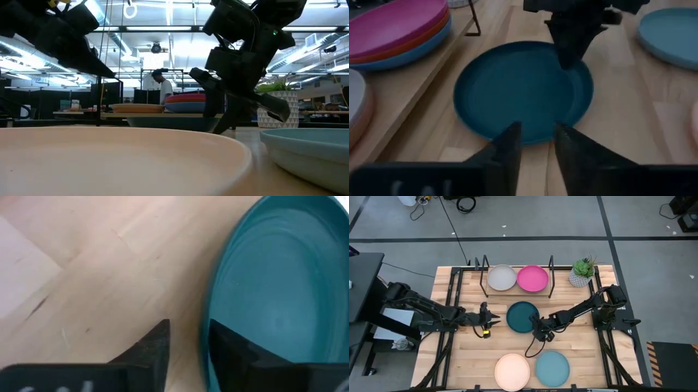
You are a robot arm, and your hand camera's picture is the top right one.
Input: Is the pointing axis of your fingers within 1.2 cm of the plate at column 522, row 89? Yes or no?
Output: no
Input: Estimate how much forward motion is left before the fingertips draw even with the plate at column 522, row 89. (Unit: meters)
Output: 0.170 m
